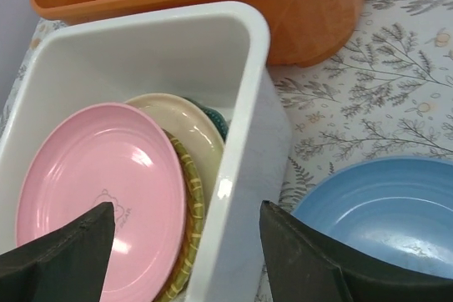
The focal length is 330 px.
The orange tub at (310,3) sits 21.3 cm from the gripper's fingertips.
The off-center distance of the yellow woven plate at (178,277) from the gripper centerline is 0.7 cm left.
For the fingers to line up with the light blue plate at (390,208), the hand should shift 17.3 cm right.
The forward offset of the light blue plate at (390,208) from the gripper's fingertips along the tool axis is 7.2 cm.
Straight-line range from the fingertips to the pink plate at (108,153): 19.1 cm.
Looking down the gripper's axis, the fingertips are behind the yellow woven plate at (178,277) by 1.4 cm.
